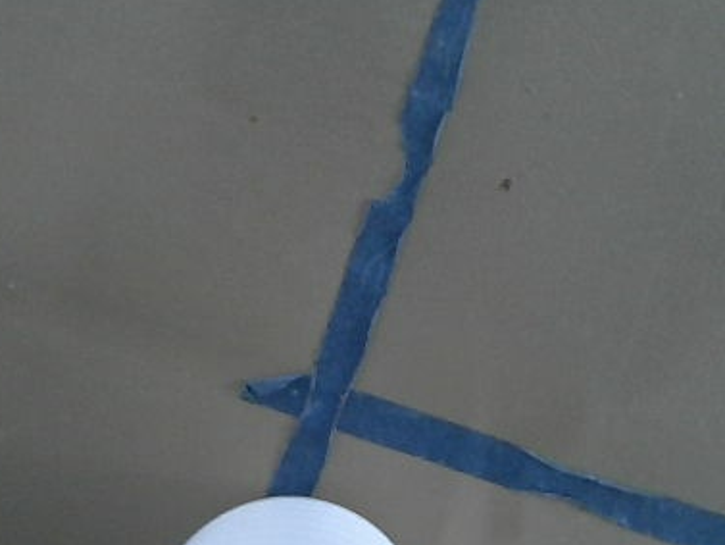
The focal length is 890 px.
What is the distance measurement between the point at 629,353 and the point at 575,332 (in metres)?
0.013

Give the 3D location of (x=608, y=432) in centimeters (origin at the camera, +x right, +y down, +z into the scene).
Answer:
(5.5, 3.5, 19.6)

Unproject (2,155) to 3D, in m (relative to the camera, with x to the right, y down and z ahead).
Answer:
(-0.077, -0.025, 0.191)

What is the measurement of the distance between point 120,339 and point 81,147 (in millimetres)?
42

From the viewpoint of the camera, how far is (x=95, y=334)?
0.195m

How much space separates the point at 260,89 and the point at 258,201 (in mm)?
24

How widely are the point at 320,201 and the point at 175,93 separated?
1.49 inches

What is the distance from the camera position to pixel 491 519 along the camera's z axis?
198 millimetres

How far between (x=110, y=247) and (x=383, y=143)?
0.206 ft

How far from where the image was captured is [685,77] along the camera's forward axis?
188 mm

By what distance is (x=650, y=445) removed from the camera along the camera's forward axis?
196mm

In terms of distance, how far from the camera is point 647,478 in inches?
7.76

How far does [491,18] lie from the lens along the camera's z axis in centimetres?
18.7

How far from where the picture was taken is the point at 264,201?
0.628ft

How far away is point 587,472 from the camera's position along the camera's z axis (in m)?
0.196

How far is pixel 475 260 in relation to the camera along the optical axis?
0.192 metres

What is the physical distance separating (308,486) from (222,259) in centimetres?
5.4

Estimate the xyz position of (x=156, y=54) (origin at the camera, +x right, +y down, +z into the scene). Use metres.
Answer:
(-0.043, -0.046, 0.188)
